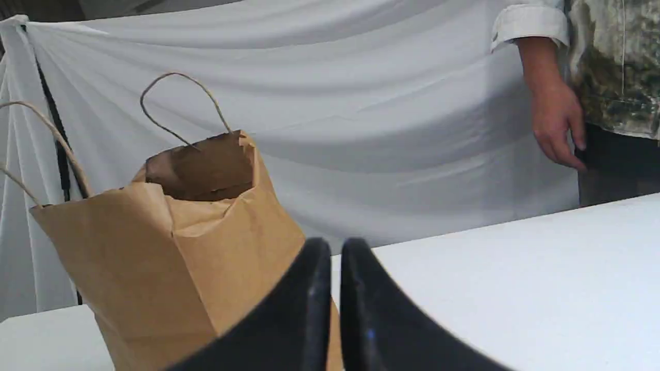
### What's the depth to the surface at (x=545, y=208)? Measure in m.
1.3

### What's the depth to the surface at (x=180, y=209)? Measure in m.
0.4

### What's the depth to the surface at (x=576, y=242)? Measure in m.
0.6

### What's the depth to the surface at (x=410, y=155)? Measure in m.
1.3

